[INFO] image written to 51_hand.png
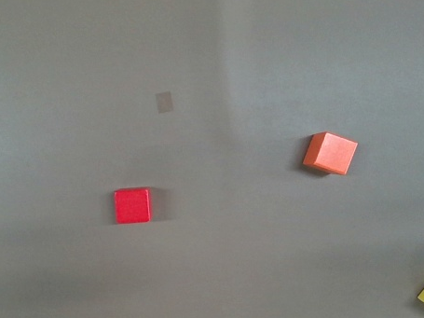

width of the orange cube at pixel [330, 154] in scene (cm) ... 6.5
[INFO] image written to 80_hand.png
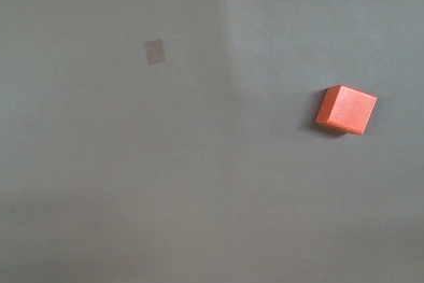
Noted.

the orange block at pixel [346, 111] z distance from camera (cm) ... 51.8
